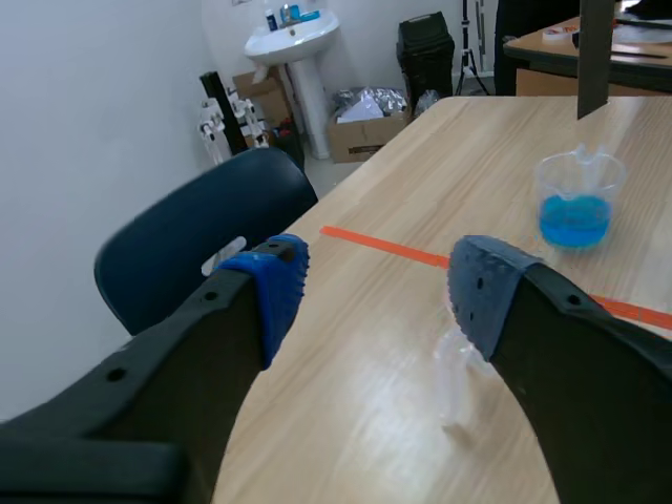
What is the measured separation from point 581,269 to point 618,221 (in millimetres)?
107

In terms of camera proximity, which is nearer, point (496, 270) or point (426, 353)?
point (496, 270)

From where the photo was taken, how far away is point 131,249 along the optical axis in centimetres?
66.0

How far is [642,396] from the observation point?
7.1 cm

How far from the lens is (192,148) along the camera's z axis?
218.6cm

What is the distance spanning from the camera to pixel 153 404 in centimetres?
7.1

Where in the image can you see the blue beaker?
[575, 200]

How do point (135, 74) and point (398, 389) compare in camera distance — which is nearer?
point (398, 389)

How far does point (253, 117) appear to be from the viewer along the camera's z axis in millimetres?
2112

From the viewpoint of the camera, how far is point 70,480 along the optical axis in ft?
0.159

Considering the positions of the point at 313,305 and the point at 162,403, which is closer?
the point at 162,403

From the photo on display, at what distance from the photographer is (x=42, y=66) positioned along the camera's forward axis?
60.94 inches

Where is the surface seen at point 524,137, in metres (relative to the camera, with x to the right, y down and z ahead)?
(0.334, -0.221, 0.741)

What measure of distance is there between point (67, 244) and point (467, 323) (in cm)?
187.2

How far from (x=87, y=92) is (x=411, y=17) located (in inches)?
75.54

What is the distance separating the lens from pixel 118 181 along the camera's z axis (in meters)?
1.817

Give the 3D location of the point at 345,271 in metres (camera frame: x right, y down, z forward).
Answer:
(0.009, 0.016, 0.567)

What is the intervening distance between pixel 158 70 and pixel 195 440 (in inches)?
92.52
